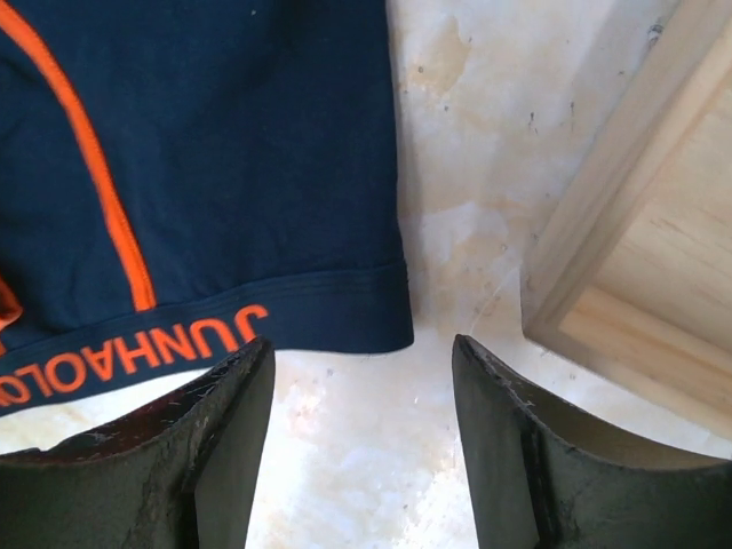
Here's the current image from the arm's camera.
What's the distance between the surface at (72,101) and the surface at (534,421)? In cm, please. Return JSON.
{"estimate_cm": 18.6}
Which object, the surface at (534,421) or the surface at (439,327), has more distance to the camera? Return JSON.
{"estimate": "surface at (439,327)"}
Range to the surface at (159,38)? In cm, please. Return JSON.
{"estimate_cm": 16.2}
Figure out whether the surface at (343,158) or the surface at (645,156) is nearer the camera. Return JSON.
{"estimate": "surface at (645,156)"}
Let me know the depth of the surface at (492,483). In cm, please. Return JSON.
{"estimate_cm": 9.9}
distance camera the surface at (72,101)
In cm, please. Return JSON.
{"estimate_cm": 17.8}
